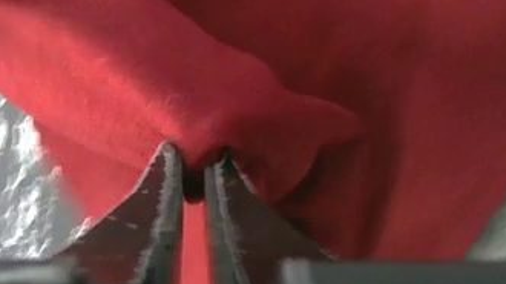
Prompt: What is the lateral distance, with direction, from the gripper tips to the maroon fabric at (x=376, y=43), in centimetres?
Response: Right by 6.4 centimeters

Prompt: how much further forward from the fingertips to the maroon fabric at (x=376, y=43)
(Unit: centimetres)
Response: Roughly 6.5 centimeters

